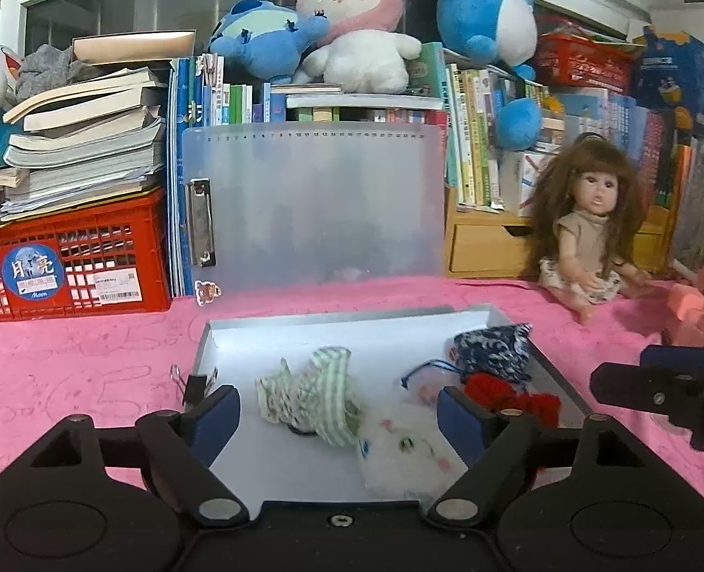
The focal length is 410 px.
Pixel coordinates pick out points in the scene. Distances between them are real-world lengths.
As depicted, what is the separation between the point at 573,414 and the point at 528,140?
394 millimetres

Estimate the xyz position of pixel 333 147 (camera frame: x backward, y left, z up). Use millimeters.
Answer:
(-455, 21, 162)

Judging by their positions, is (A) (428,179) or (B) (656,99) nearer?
(A) (428,179)

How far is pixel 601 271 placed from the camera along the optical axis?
505mm

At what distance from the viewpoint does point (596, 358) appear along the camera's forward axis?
384 mm

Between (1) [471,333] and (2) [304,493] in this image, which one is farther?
(1) [471,333]

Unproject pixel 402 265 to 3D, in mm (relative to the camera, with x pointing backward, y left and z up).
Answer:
(-518, -65, 26)

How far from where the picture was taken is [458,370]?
338 mm

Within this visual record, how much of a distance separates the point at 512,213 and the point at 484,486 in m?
0.572

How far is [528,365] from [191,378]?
0.968 feet

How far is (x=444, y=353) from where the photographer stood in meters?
0.384

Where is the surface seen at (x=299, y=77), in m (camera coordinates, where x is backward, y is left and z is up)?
(-0.520, 0.073, 0.298)

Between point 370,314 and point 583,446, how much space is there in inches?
12.96

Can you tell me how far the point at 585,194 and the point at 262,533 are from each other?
1.842 ft

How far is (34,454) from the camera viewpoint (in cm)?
6.2

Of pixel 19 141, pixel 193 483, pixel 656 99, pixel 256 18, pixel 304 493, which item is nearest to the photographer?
pixel 193 483

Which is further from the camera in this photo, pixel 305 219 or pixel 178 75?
pixel 305 219

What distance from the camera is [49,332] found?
387 mm

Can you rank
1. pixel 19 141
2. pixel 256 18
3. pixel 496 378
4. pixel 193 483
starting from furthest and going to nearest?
pixel 256 18 → pixel 19 141 → pixel 496 378 → pixel 193 483

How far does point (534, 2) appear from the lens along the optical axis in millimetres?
581

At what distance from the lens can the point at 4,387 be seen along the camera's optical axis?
286 millimetres

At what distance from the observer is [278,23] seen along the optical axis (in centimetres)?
44.2

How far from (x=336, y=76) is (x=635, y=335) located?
0.511m
